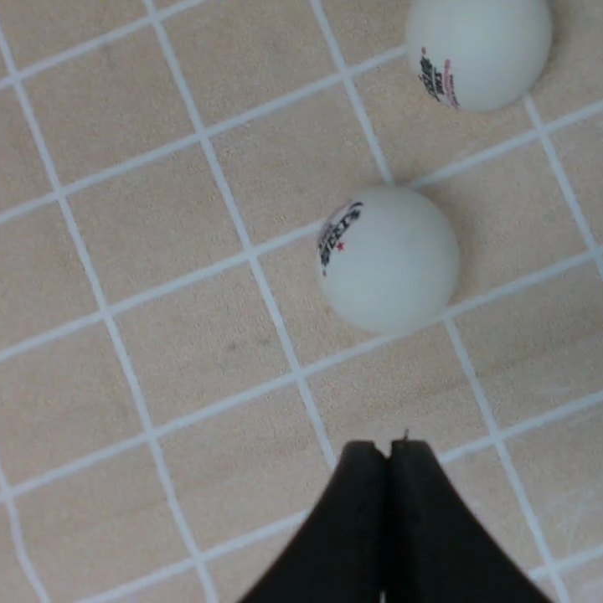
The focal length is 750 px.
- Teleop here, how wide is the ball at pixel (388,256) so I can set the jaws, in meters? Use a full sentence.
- In reality, the ball at pixel (388,256) is 0.037 m wide.
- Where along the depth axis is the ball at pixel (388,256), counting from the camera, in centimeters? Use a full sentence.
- The camera is separated from the ball at pixel (388,256) by 18.9 cm.
